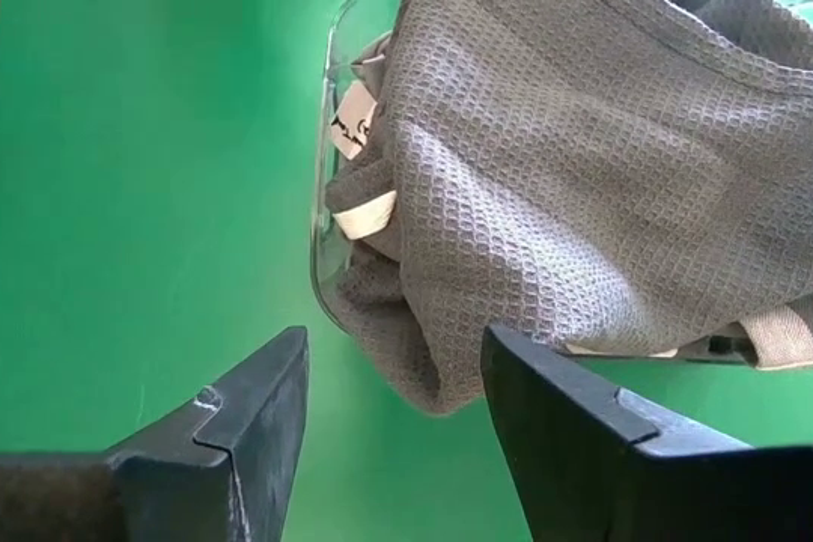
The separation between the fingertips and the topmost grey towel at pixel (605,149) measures 12.2 cm.
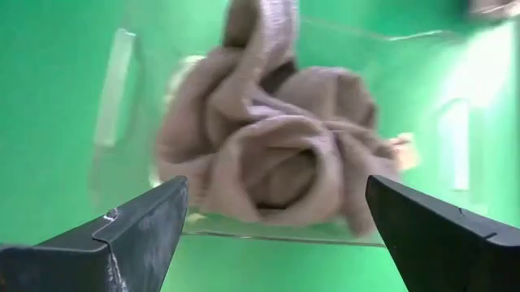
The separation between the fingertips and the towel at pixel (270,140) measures 6.3 cm.
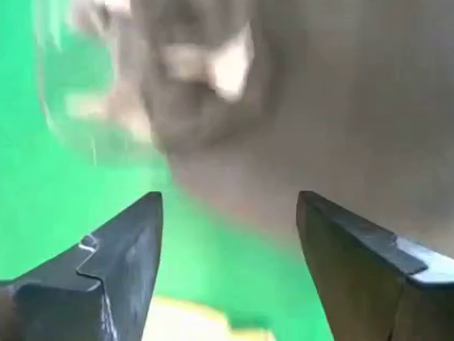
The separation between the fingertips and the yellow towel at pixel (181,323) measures 18.5 cm.
